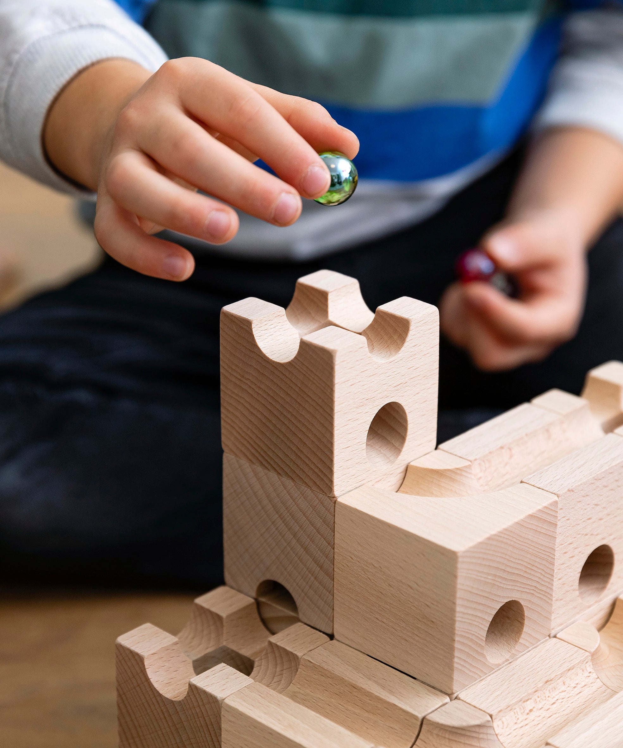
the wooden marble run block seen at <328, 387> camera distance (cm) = 42.1
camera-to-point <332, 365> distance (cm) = 41.7
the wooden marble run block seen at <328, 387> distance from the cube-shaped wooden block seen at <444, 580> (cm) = 6.7
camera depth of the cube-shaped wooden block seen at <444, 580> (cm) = 41.2
